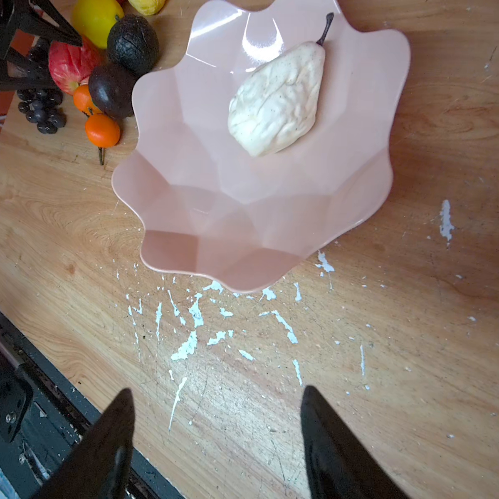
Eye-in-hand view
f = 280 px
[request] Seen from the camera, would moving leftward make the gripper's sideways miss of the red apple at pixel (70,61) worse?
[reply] No
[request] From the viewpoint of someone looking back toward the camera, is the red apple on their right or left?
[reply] Right
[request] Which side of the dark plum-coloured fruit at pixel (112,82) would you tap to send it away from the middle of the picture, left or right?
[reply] Right
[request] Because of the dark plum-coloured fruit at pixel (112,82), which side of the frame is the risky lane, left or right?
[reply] Left
